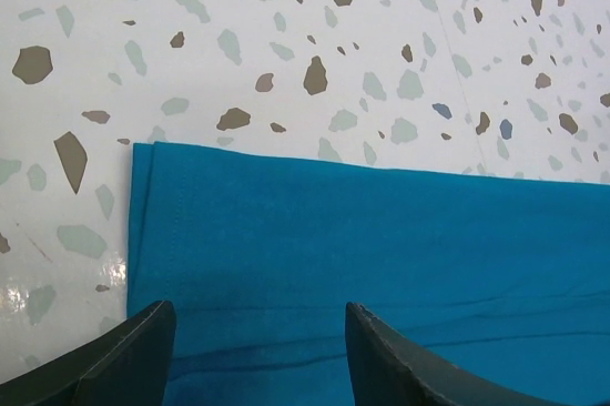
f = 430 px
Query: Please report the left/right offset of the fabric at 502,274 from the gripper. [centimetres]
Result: 14.6cm right
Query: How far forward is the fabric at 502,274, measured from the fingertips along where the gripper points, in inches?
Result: about 3.2in
